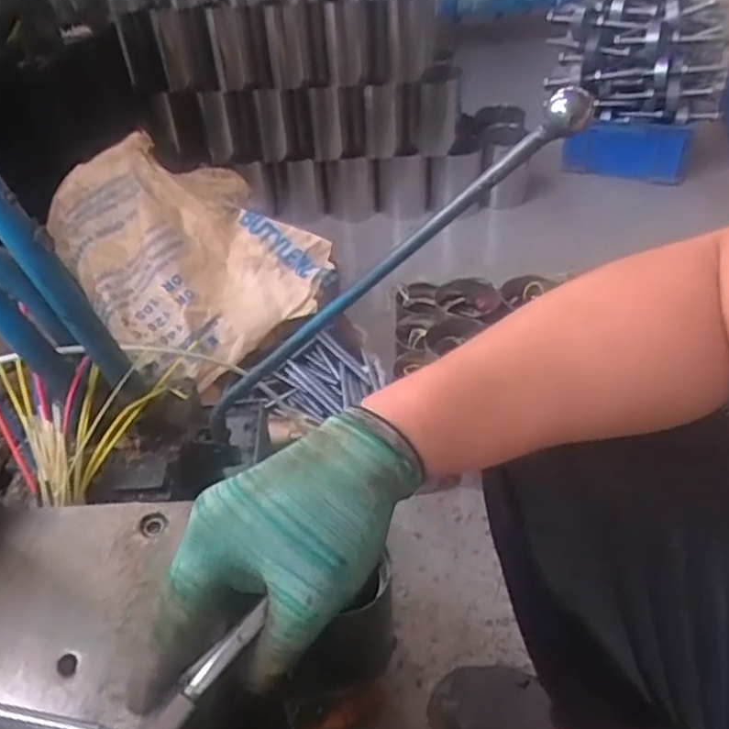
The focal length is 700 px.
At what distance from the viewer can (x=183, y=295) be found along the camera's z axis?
1037 millimetres

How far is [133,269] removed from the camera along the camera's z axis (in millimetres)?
1054

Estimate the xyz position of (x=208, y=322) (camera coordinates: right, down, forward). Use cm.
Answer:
(-23.1, -6.3, 103.2)

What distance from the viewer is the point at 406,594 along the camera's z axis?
36.34 inches

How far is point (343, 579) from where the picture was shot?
31.6cm

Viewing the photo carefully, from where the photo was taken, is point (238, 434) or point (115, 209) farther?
point (115, 209)

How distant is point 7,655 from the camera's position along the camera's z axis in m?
0.424

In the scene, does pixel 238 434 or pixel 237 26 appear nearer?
pixel 238 434

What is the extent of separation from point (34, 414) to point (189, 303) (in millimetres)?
454

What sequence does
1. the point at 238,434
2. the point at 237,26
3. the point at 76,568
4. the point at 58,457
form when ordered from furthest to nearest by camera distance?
the point at 237,26 → the point at 238,434 → the point at 58,457 → the point at 76,568

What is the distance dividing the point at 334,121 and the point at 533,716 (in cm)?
123.3

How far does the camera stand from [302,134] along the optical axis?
1.558m

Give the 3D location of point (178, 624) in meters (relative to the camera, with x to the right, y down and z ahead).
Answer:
(-0.083, 0.116, 0.310)

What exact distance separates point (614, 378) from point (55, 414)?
47.3 centimetres

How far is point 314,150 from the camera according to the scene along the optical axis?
157.7 centimetres

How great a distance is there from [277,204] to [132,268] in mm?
690

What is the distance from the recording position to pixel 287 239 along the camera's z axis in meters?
1.089

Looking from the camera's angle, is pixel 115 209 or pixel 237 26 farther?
pixel 237 26

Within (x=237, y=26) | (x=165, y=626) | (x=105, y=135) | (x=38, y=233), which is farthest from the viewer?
(x=237, y=26)

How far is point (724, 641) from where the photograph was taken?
421mm

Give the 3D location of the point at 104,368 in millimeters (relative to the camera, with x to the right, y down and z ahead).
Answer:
(-228, 3, 612)

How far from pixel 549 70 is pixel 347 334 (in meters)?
1.018

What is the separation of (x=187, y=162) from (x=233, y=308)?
63.0cm
